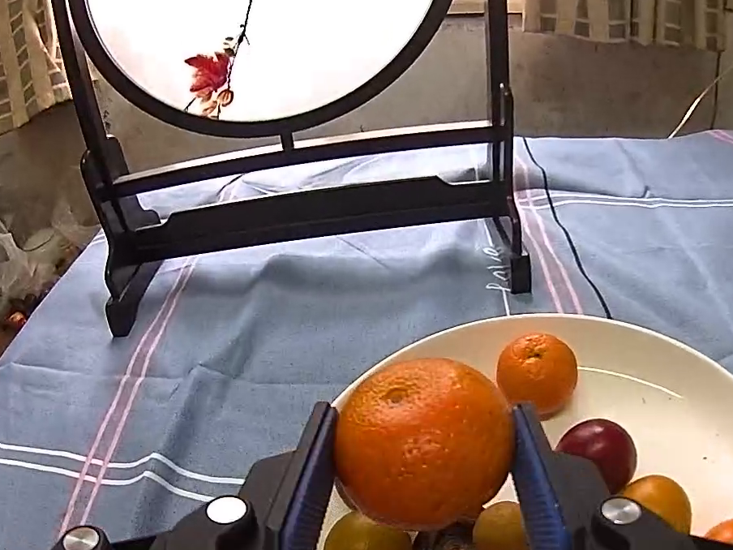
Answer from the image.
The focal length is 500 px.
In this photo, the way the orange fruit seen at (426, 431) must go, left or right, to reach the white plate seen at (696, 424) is right.
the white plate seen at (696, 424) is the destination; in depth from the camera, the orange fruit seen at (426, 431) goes farther
